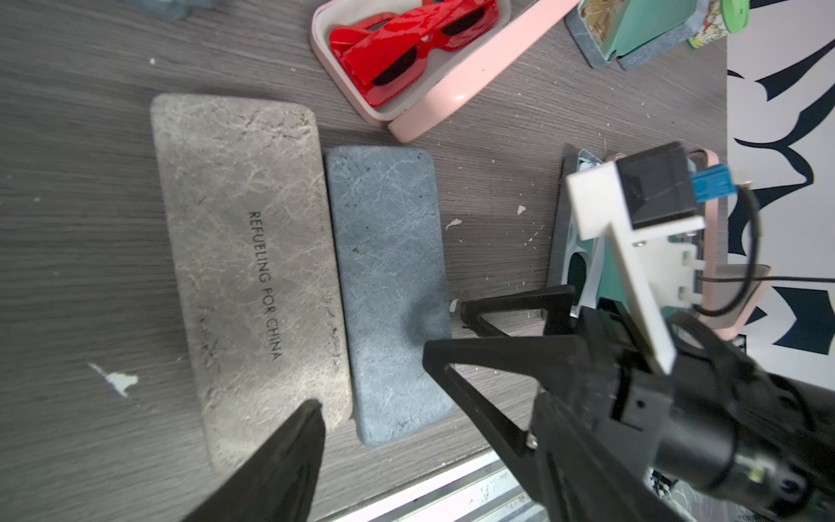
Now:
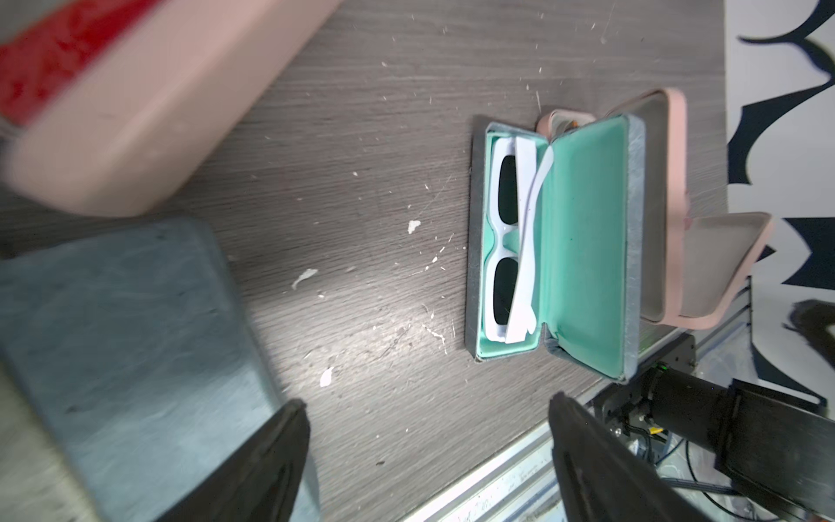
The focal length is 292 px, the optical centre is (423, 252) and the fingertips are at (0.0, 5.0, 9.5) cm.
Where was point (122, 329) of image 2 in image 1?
[389, 207]
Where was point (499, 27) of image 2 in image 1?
[586, 89]
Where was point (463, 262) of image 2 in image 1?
[548, 248]
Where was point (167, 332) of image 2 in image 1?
[408, 218]
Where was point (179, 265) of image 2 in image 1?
[423, 178]
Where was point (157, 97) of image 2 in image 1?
[497, 67]
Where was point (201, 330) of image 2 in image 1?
[424, 224]
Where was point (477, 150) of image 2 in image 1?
[568, 166]
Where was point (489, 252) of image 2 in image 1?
[568, 244]
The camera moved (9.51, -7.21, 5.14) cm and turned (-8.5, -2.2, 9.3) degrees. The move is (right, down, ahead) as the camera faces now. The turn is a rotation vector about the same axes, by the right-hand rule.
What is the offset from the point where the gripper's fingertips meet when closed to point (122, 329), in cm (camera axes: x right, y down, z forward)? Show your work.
In image 1: (389, 207)
Lens distortion: small
Corrected for the turn = (389, 207) rotated by (8.5, 2.2, -9.3) degrees = (389, 167)
Disparity in x = 389 − 122 = 267 px
Pixels from centre = 389 − 423 = -34 px
Depth = (focal length × move right − pixels from centre × move ahead) ÷ disparity = (292 × 9.51 − (-34) × 5.14) ÷ 267 = (2776.92 − (-174.76)) ÷ 267 = 2951.68 ÷ 267 = 11.1 cm
Right of the camera = (x − centre x) × depth ÷ focal length = (122 − 423) × 11.1 ÷ 292 = -11.4 cm
Down from the camera = (y − centre y) × depth ÷ focal length = (329 − 252) × 11.1 ÷ 292 = 2.9 cm
Offset = (right, down, depth) − fingertips = (-11.4, 2.9, 11.1) − (0.0, 5.0, 9.5) = (-11.4, -2.1, 1.6) cm
Between the fingers? no
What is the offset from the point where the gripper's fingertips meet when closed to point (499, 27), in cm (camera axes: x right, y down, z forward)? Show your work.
In image 1: (586, 89)
Lens distortion: small
Corrected for the turn = (586, 89) rotated by (8.5, 2.2, -9.3) degrees = (584, -8)
Disparity in x = 584 − 499 = 85 px
Pixels from centre = 584 − 423 = 161 px
Depth = (focal length × move right − pixels from centre × move ahead) ÷ disparity = (292 × 9.51 − 161 × 5.14) ÷ 85 = (2776.92 − 827.54) ÷ 85 = 1949.38 ÷ 85 = 22.9 cm
Right of the camera ≈ 5.9 cm
Down from the camera ≈ -16.5 cm
Offset = (right, down, depth) − fingertips = (5.9, -16.5, 22.9) − (0.0, 5.0, 9.5) = (5.9, -21.5, 13.4) cm
Between the fingers? no
